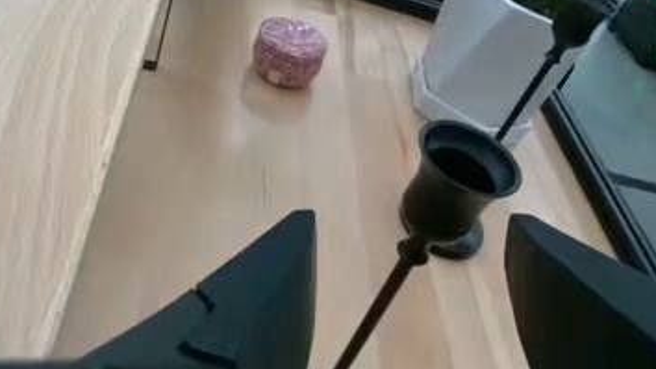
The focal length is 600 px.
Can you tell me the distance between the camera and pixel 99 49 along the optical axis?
24.3 cm

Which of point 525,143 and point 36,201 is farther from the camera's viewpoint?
point 525,143

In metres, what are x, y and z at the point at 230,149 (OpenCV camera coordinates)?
(-0.071, -0.027, 0.447)

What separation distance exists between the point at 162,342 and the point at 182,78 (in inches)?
17.50

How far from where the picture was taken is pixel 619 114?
2.763 m

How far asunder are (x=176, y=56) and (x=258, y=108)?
8.4cm

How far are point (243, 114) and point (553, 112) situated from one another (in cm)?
35.5

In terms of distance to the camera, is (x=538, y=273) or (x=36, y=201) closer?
(x=538, y=273)

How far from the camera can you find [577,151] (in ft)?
1.954

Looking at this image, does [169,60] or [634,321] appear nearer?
[634,321]

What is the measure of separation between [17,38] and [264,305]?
0.206m

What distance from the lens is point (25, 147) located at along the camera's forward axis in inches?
7.67

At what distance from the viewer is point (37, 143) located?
0.198 metres

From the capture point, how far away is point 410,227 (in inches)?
7.29

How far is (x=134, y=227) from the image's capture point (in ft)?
1.217

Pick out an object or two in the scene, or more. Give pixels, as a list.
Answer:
- candle stick holder [458, 169]

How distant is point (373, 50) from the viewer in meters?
0.626

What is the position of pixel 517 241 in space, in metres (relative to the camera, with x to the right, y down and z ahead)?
(0.032, 0.010, 0.101)
